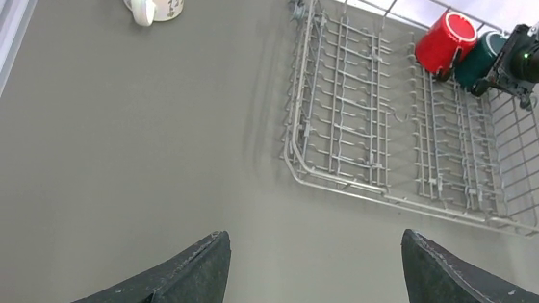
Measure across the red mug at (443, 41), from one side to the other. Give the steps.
Real size ~ 8.2 cm
Edge pixels: (430, 28), (461, 59)
Apparent size = sqrt((461 - 430)**2 + (59 - 28)**2) = 44 px
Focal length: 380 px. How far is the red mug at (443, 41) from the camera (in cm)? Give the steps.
Depth = focal length * real size / apparent size = 380 * 8.2 / 44 = 70.8 cm
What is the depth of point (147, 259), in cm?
44.6
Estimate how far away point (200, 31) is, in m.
0.59
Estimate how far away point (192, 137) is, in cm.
52.3
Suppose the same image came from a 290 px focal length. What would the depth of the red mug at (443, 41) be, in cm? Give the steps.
Depth = focal length * real size / apparent size = 290 * 8.2 / 44 = 54.0 cm
